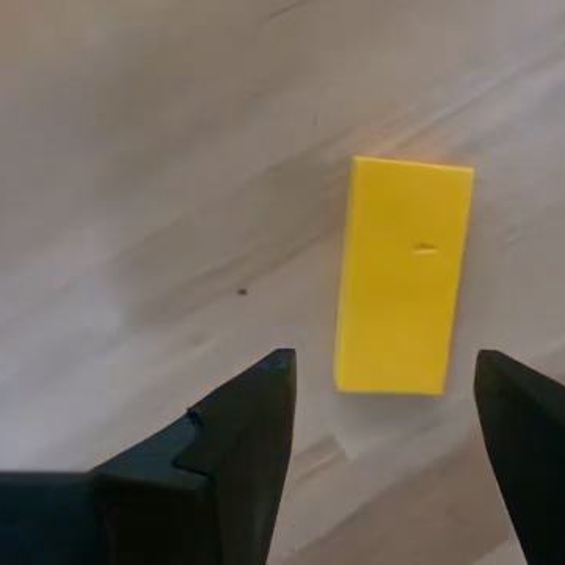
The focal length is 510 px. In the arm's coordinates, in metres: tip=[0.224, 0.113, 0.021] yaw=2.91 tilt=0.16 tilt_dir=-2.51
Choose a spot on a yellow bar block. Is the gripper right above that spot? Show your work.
Yellow bar block: at (404, 294)
Going straight down, the gripper lands at: (379, 340)
Offset right in the image ≈ 0.005 m
Offset up in the image ≈ 0.013 m
Image right, in the arm's axes = (cos(yaw), sin(yaw)) = (cos(2.91), sin(2.91)) = (-0.973, 0.230)
Image up, in the arm's axes = (-sin(yaw), cos(yaw)) = (-0.230, -0.973)
Move = offset right × image right + offset up × image up = 0.005 × (-0.973, 0.230) + 0.013 × (-0.230, -0.973) = (-0.008, -0.011) m
Target = tip + move = (0.224, 0.113) + (-0.008, -0.011) = (0.216, 0.102) m
Distance to move = √((-0.008)² + (-0.011)²) = 0.014 m
Lined up (within 0.02 m)? 0.014 < 0.02, so yes
